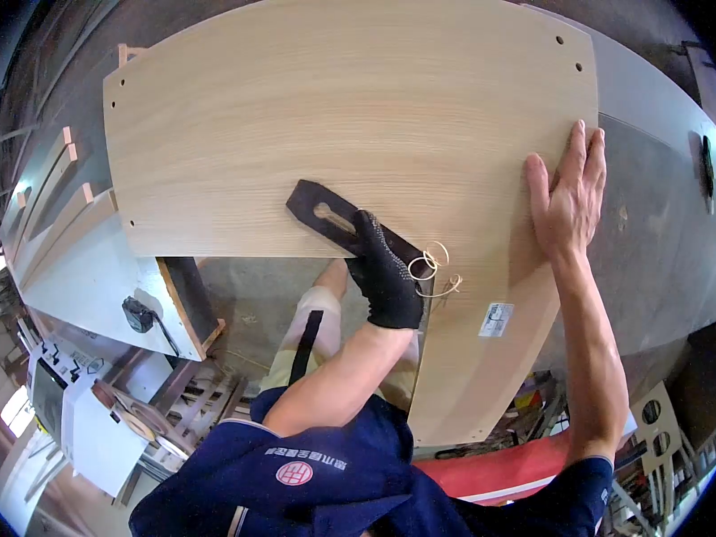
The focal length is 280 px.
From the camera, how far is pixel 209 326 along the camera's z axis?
1.694 feet

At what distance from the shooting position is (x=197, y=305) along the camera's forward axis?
0.477 metres

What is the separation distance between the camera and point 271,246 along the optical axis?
0.334 m

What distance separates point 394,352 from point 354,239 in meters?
0.140

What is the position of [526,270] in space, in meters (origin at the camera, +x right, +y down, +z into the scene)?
(0.227, 0.003, 0.322)

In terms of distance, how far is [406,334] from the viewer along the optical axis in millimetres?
314

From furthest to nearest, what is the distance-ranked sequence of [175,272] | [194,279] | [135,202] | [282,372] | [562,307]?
[282,372] > [194,279] > [175,272] > [135,202] > [562,307]

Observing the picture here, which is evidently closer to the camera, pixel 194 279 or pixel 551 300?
pixel 551 300

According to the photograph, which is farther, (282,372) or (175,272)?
(282,372)

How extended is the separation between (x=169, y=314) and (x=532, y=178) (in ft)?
2.009

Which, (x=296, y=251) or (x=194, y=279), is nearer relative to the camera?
(x=296, y=251)

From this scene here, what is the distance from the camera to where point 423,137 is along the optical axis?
254mm

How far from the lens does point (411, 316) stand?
1.029ft

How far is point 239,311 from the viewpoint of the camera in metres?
1.426

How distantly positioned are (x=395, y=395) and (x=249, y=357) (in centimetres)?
128.5

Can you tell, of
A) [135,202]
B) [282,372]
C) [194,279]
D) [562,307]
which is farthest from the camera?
[282,372]

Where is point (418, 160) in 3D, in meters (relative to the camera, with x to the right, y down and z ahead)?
(0.063, -0.112, 0.267)

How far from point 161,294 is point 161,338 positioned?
13.0 cm

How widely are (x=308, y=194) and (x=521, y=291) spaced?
30.6cm

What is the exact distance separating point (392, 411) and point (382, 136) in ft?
1.642

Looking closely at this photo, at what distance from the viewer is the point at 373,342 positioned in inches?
11.90

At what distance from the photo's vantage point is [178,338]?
462mm

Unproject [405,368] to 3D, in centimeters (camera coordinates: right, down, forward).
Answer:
(10.9, 22.6, 59.0)
